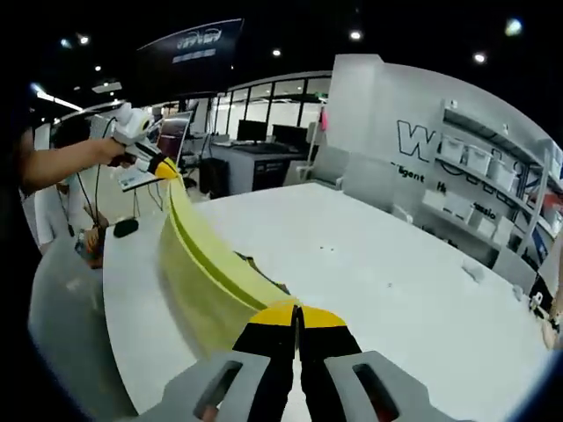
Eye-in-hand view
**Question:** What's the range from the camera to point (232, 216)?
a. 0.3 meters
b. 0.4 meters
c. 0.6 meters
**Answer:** c

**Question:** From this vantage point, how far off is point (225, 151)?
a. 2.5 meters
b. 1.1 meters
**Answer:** a

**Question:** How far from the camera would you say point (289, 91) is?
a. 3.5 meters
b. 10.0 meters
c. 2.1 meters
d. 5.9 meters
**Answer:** a

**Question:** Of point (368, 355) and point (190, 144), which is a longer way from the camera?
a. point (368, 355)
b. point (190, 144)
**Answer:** b

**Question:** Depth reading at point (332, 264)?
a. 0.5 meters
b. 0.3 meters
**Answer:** a

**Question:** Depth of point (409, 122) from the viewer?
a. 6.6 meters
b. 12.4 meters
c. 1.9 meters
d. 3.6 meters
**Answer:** c

